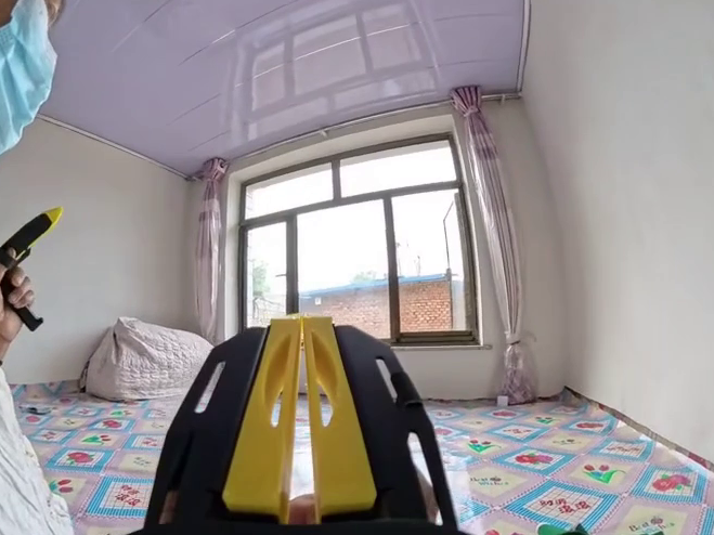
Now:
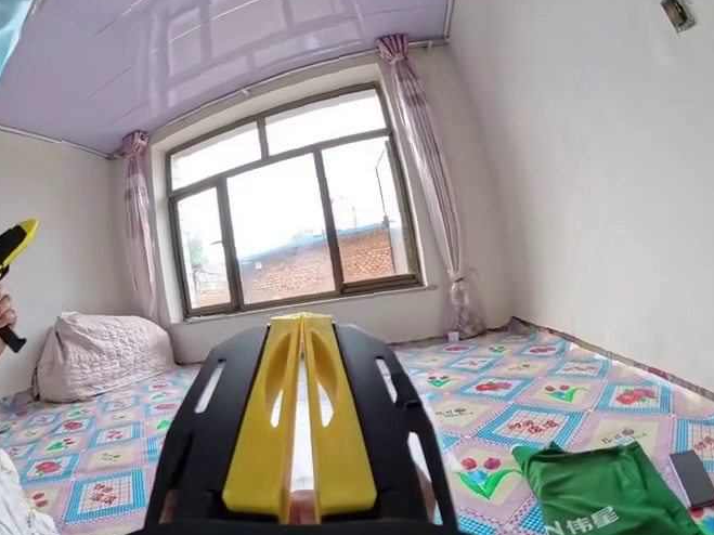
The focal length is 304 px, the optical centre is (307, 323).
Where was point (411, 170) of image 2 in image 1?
[477, 224]
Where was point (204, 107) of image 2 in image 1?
[282, 143]
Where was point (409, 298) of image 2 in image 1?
[462, 355]
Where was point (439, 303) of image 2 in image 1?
[492, 364]
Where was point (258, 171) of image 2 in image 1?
[328, 211]
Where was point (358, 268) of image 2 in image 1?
[416, 317]
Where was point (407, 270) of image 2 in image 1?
[465, 326]
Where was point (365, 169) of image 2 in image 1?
[433, 220]
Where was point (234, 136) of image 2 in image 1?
[309, 175]
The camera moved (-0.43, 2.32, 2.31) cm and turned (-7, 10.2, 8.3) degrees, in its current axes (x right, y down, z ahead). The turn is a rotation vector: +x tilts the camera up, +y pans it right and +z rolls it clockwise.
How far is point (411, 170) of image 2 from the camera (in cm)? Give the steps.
In image 1: (477, 224)
Lens distortion: too large to triangulate
Estimated depth ≈ 230.3 cm
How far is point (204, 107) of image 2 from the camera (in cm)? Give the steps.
In image 1: (282, 143)
Lens distortion: too large to triangulate
Estimated depth ≈ 264.4 cm
